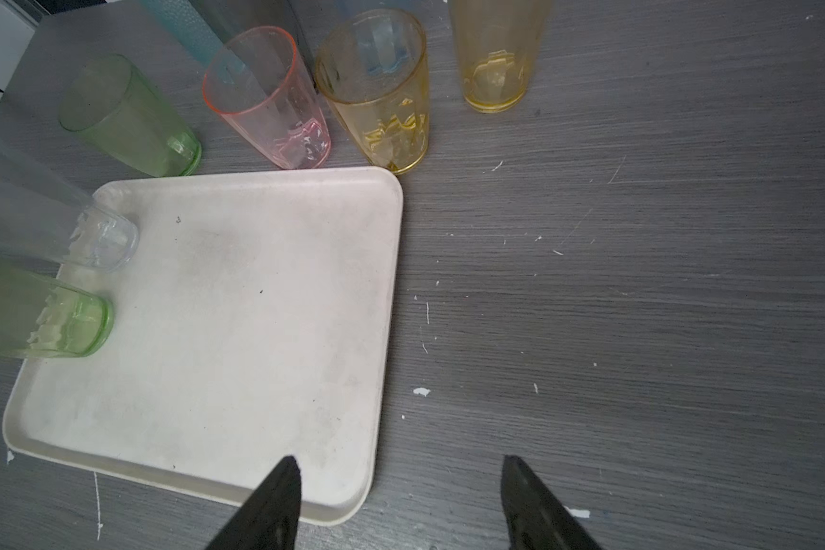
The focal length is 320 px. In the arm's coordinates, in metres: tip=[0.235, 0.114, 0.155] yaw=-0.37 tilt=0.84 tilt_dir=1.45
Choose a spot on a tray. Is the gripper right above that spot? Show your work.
Tray: pixel (232, 375)
Where the gripper would land: (462, 435)
Gap right in the image ≈ -0.196 m
Gap up in the image ≈ 0.040 m
Image right, in the arm's axes = (cos(yaw), sin(yaw)) = (cos(-0.37), sin(-0.37)) = (0.932, -0.362)
Image up, in the arm's axes = (-sin(yaw), cos(yaw)) = (0.362, 0.932)
Move = gap right × image right + gap up × image up = -0.196 × (0.932, -0.362) + 0.040 × (0.362, 0.932) = (-0.168, 0.108) m
Target = tip + move = (0.235, 0.114) + (-0.168, 0.108) = (0.067, 0.222) m
Length of the move = √((-0.168)² + 0.108²) = 0.200 m
Lined up (within 0.02 m)? 0.200 ≥ 0.02, so no
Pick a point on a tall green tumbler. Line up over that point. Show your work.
Tall green tumbler: pixel (114, 114)
Where the gripper would land: (462, 435)
Gap right in the image ≈ -0.281 m
Gap up in the image ≈ 0.241 m
Image right, in the arm's axes = (cos(yaw), sin(yaw)) = (cos(-0.37), sin(-0.37)) = (0.932, -0.362)
Image up, in the arm's axes = (-sin(yaw), cos(yaw)) = (0.362, 0.932)
Move = gap right × image right + gap up × image up = -0.281 × (0.932, -0.362) + 0.241 × (0.362, 0.932) = (-0.175, 0.326) m
Target = tip + move = (0.235, 0.114) + (-0.175, 0.326) = (0.060, 0.440) m
Length of the move = √((-0.175)² + 0.326²) = 0.370 m
Lined up before moving (within 0.02 m)? 0.370 ≥ 0.02, so no
